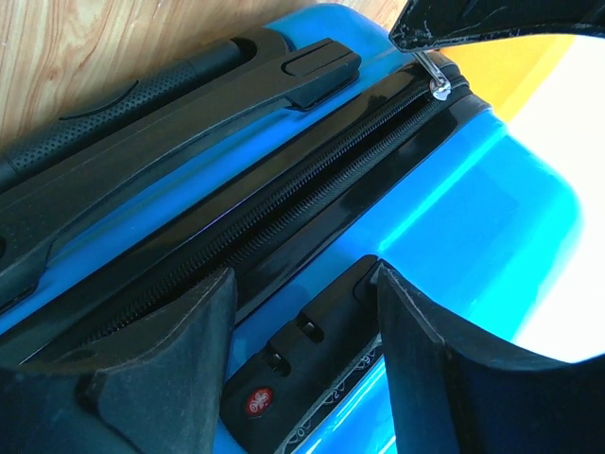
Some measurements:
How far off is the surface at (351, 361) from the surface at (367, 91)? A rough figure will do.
Approximately 13cm.
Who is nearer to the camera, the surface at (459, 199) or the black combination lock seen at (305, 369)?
The black combination lock seen at (305, 369).
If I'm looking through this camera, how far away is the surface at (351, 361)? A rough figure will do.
Approximately 15cm.
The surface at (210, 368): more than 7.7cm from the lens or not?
Yep.
